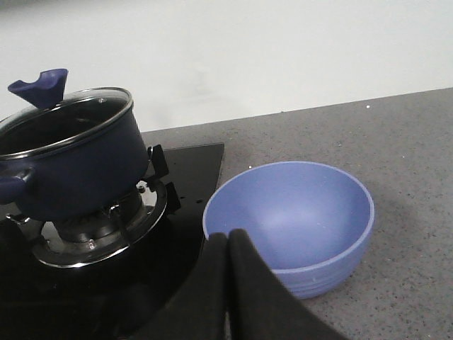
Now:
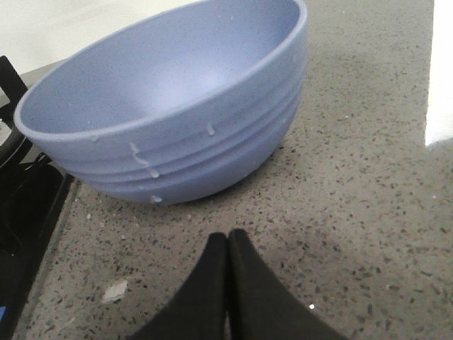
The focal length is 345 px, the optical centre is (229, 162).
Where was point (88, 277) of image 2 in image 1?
hidden
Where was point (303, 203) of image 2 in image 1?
[352, 317]
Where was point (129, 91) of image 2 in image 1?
[250, 206]
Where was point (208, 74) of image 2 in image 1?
[301, 203]
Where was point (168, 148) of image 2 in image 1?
[291, 283]
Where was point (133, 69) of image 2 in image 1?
[255, 192]
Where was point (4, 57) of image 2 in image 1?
[160, 147]
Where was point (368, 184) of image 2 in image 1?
[393, 315]
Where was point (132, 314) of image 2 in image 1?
out of view
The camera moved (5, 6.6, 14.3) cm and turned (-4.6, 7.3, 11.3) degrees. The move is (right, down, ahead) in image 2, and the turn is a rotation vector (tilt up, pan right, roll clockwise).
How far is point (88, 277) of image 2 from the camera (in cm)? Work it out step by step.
Same point in image 1: hidden, so can't triangulate
Depth ≈ 17.2 cm
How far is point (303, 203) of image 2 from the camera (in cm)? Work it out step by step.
Same point in image 1: (352, 317)
Lens distortion: small
Without the rotation = (352, 317) rotated by (4.6, -7.3, -11.3) degrees = (325, 259)
Shift in y = 259 − 203 = 56 px
Pixels from centre = 259 − 162 = 97 px
Depth = (focal length × move down − pixels from centre × move ahead) ÷ shift = (345 × 6.6 − 97 × 14.3) ÷ 56 = (2277 − 1387.1) ÷ 56 = 889.9 ÷ 56 = 15.9 cm
